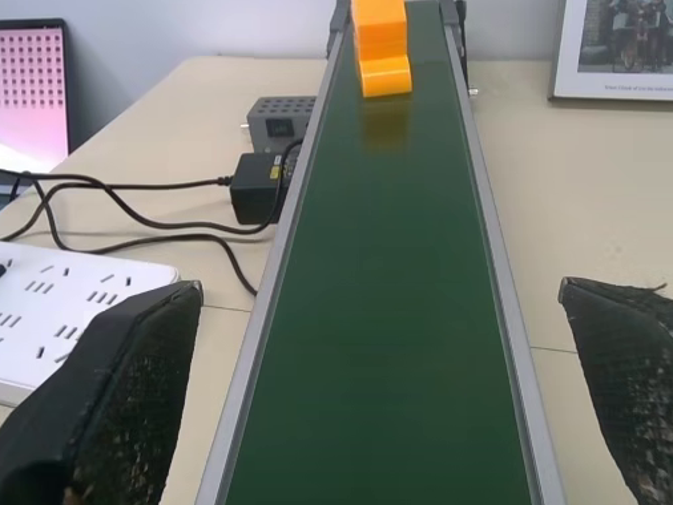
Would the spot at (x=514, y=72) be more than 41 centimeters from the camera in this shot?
yep
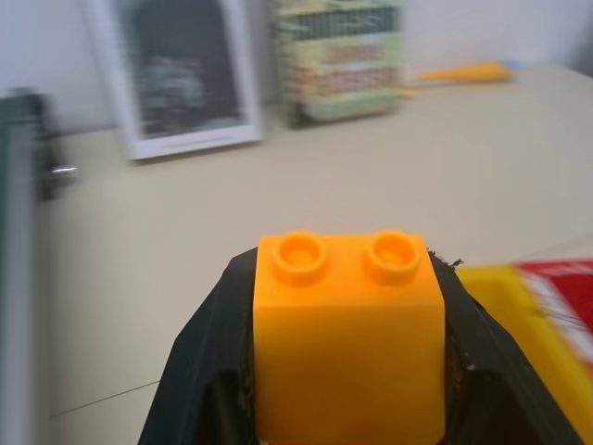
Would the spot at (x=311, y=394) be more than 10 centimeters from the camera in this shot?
nope
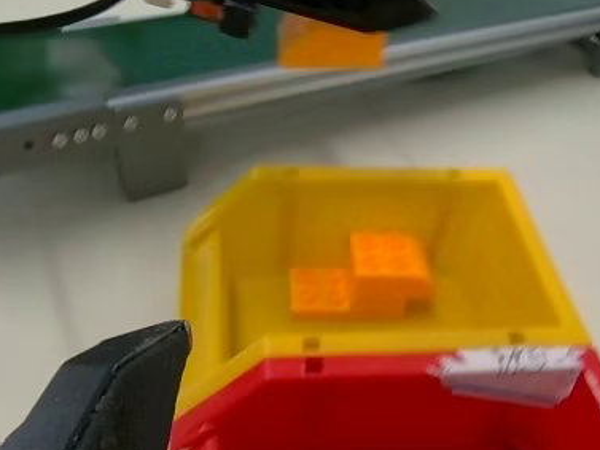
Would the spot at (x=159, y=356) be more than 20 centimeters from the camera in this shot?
nope
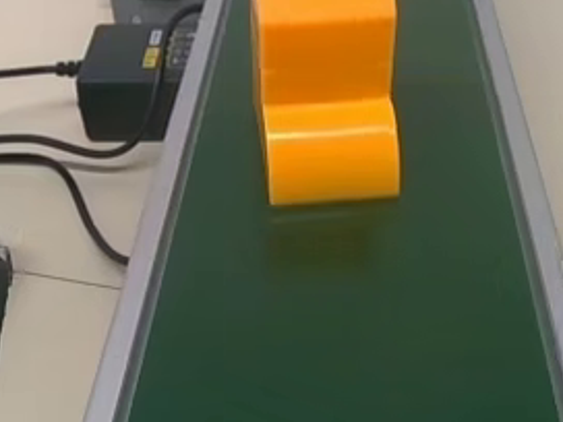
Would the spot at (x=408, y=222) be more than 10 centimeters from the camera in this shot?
yep
